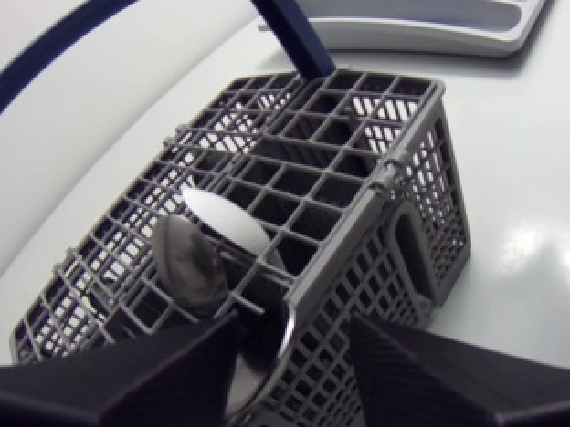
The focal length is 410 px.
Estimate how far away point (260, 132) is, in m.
0.19
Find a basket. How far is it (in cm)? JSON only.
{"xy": [322, 150], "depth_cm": 16.9}
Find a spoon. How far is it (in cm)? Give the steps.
Position in the image: (192, 276)
Edges: (156, 227), (218, 305)
Apparent size = sqrt((218 - 156)^2 + (305 - 227)^2) = 100 px
Actual size ≈ 3.3 cm
Distance = focal length * actual size / apparent size = 410 * 3.3 / 100 = 13.5 cm
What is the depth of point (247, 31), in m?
0.72
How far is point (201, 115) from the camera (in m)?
0.24
